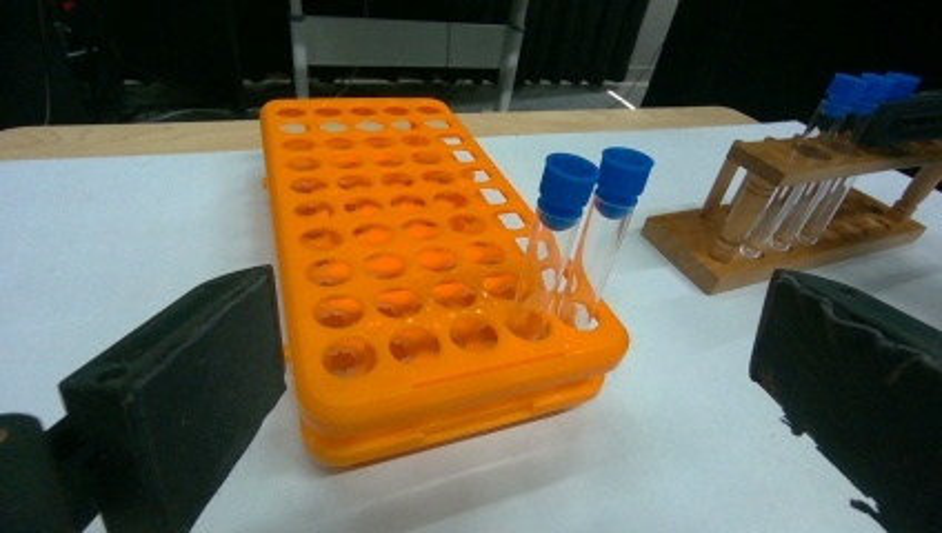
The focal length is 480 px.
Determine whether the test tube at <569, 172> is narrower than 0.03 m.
Yep.
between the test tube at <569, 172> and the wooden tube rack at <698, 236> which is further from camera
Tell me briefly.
Looks like the wooden tube rack.
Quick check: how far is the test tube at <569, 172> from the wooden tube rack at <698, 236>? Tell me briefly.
Roughly 0.213 m in a straight line.
